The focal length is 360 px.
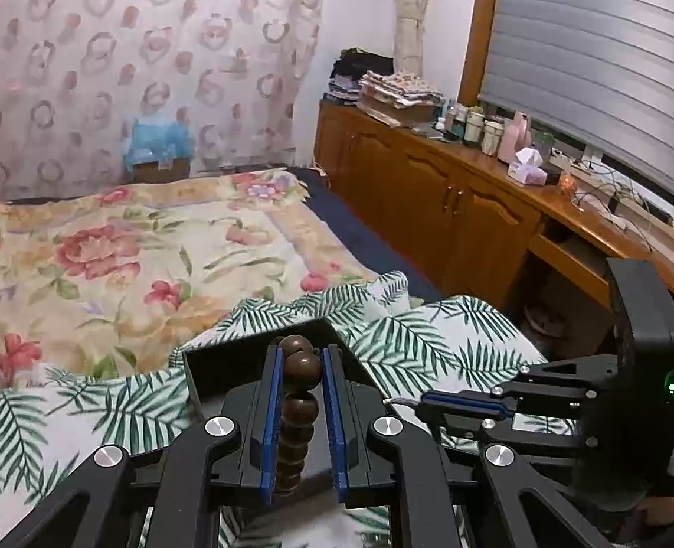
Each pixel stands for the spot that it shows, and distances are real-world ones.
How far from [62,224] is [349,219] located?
99.7 centimetres

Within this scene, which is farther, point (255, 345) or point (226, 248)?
point (226, 248)

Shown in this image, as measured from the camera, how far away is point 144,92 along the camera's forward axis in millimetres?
1535

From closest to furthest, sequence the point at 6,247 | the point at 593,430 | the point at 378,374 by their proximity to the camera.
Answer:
the point at 593,430
the point at 378,374
the point at 6,247

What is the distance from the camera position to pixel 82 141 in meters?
1.457

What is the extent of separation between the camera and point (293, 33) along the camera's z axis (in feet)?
5.652

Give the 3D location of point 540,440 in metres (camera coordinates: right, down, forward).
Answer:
(0.109, 0.087, 0.155)

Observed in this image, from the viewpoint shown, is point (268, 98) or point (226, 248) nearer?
point (226, 248)

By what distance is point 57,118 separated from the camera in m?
1.307

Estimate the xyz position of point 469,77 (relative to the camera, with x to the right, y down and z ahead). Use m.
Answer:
(0.731, -1.034, 1.647)

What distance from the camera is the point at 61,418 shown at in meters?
0.225

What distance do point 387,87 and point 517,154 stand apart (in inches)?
28.88

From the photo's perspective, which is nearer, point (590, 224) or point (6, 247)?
point (6, 247)

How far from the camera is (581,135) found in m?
1.288

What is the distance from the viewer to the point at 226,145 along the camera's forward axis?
75.74 inches

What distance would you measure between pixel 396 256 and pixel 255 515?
961 millimetres

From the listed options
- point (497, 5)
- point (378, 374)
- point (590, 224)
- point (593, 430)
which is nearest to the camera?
point (593, 430)

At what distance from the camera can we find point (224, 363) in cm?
27.7

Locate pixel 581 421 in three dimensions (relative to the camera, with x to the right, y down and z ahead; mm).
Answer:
(147, 87, 167)

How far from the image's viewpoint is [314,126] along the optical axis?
2182 mm

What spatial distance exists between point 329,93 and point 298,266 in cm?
154.9

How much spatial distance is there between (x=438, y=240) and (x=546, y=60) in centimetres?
105.8

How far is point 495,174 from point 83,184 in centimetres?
201.1
